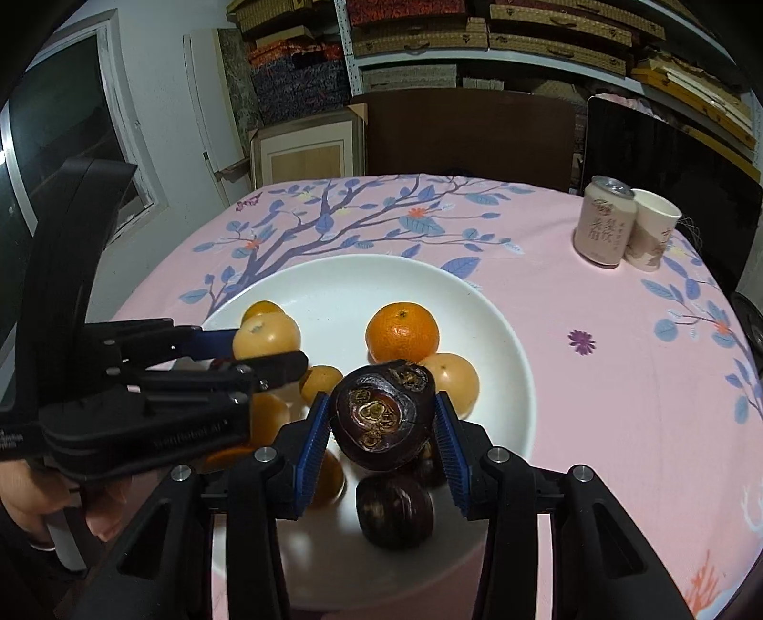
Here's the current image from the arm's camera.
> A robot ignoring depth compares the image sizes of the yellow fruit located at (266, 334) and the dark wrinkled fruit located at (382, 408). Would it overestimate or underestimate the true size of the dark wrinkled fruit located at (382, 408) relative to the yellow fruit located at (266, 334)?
Overestimate
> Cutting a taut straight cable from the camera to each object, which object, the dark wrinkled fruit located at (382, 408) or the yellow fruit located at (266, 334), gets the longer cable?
The yellow fruit
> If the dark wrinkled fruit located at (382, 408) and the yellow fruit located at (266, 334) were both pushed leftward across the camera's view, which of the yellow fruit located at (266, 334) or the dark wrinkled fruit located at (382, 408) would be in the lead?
The yellow fruit
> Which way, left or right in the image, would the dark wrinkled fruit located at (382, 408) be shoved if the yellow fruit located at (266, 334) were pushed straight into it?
Right
